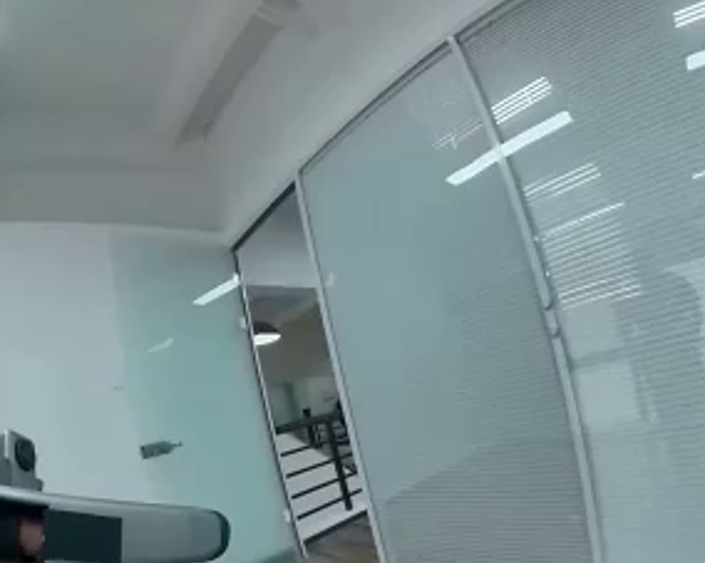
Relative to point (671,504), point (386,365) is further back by 948 mm.
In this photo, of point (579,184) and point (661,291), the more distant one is point (579,184).
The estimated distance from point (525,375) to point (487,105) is 1074 mm.
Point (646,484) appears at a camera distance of 848 mm.
